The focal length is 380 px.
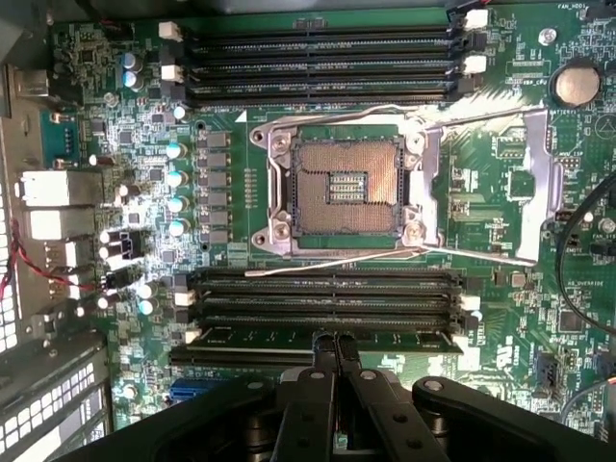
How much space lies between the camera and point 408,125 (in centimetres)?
19.4

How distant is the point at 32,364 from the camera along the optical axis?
0.617ft

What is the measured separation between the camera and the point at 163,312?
22.0 centimetres

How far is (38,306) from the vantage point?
0.20 metres

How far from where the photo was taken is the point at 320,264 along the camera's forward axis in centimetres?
20.6

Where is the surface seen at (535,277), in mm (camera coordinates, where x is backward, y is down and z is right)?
(-201, 23, 122)

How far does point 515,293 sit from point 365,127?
120mm

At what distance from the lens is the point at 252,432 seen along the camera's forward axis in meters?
0.10

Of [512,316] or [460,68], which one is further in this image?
[512,316]

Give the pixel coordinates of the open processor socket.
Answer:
(346, 188)

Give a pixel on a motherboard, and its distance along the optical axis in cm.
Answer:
[482,192], 19.7 cm

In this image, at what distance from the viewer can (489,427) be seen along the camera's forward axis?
0.278 feet

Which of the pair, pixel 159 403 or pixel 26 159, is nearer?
pixel 26 159

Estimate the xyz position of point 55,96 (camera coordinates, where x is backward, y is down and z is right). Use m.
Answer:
(-0.190, -0.070, -0.128)

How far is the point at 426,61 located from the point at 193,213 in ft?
0.48

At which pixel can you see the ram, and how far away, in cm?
[289, 338], 19.9 cm

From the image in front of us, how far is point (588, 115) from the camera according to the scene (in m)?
0.19

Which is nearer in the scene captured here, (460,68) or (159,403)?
(460,68)

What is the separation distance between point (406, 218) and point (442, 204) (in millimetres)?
21

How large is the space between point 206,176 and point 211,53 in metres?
0.06
